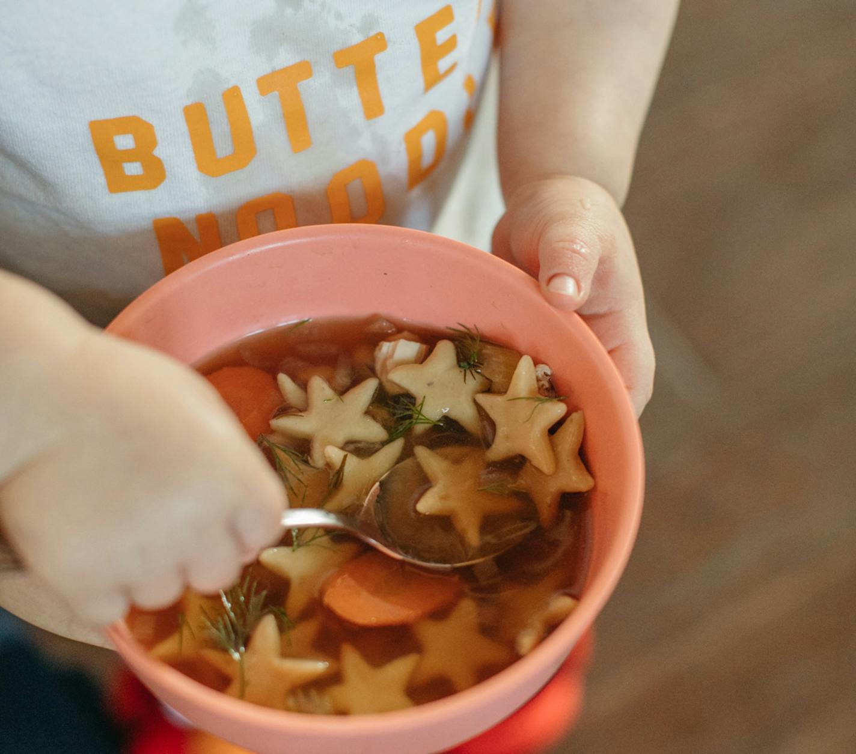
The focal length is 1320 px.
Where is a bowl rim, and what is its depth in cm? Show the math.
Pixel: (501, 677)
Edges: (385, 228), (419, 724)
Size in the image = √((419 − 385)² + (724 − 228)²) = 497 px
Real size ≈ 12.3 cm
Distance from the camera = focal length × real size ÷ size in the image = 1320 × 12.3 ÷ 497 = 32.7 cm
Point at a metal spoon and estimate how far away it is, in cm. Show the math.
Pixel: (389, 542)
Edges: (284, 512), (510, 548)
Size in the image = √((510 − 284)² + (548 − 512)²) = 229 px
Real size ≈ 6.6 cm
Distance from the camera = focal length × real size ÷ size in the image = 1320 × 6.6 ÷ 229 = 38.0 cm
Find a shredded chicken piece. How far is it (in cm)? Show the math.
Pixel: (397, 358)
Edges: (380, 380), (415, 336)
Size in the image = √((415 − 380)² + (380 − 336)²) = 56 px
Real size ≈ 1.8 cm
Distance from the camera = focal length × real size ÷ size in the image = 1320 × 1.8 ÷ 56 = 42.4 cm
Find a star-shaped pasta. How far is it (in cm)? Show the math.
Pixel: (264, 667)
Edges: (205, 659), (323, 674)
Size in the image = √((323 − 205)² + (674 − 659)²) = 119 px
Real size ≈ 3.1 cm
Distance from the camera = focal length × real size ÷ size in the image = 1320 × 3.1 ÷ 119 = 34.4 cm
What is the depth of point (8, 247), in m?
0.412
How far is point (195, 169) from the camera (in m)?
0.401
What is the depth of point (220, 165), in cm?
40.4
